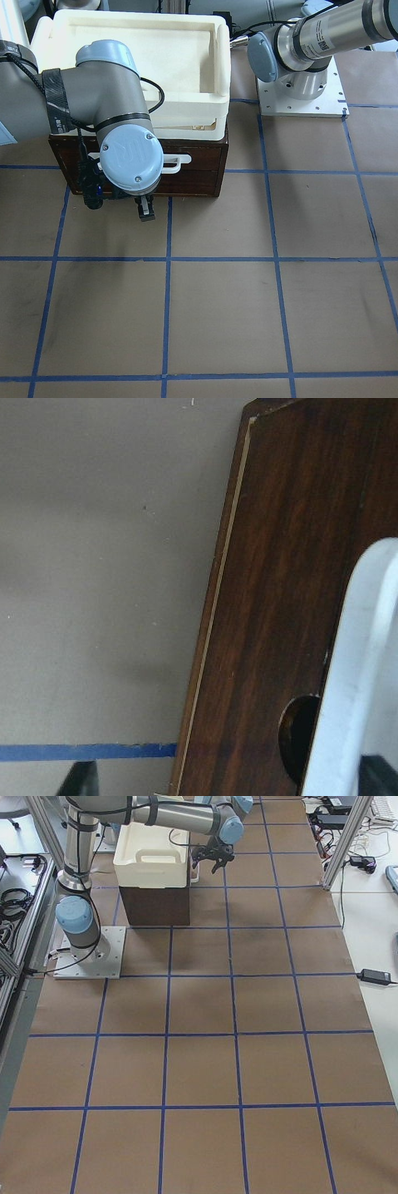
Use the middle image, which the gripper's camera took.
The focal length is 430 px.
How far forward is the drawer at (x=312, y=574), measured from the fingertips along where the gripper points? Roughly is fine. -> about 4 cm
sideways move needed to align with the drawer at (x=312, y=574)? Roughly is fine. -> 4 cm to the right
